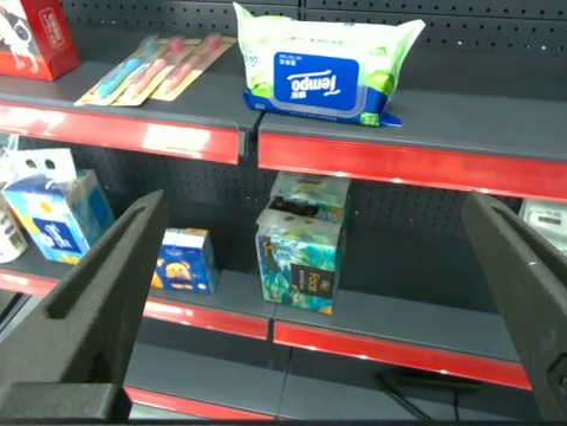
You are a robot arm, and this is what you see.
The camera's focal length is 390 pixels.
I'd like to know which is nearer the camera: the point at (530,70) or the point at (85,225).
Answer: The point at (530,70)
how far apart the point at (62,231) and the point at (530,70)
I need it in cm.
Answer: Roughly 82.2 cm
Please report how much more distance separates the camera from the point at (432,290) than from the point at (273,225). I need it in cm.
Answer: Roughly 15.4 cm
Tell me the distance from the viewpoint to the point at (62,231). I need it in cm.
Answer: Roughly 73.5 cm
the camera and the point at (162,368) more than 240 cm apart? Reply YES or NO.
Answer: NO
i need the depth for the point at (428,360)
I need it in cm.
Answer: Roughly 67.4 cm
